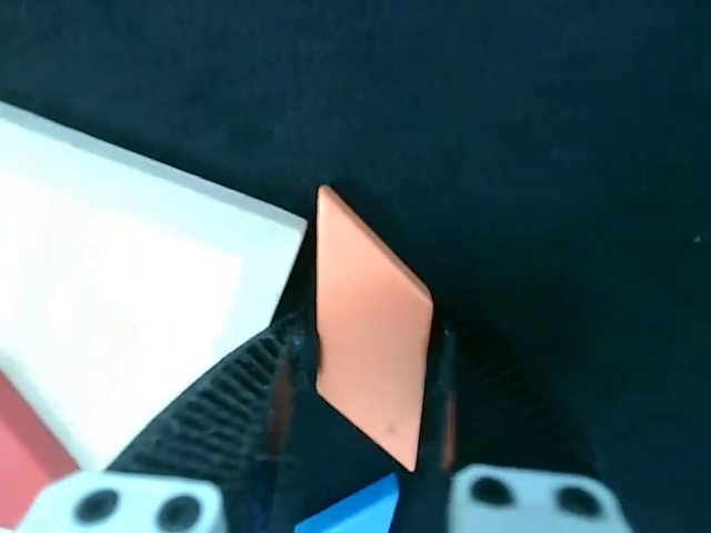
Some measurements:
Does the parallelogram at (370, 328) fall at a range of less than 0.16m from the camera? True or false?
True

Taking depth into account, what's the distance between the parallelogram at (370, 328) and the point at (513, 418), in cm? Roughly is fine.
4cm

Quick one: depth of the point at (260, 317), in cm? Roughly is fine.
12cm

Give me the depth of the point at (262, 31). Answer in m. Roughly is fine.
0.10m

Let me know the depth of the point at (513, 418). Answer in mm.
92mm

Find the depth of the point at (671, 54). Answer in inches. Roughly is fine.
4in

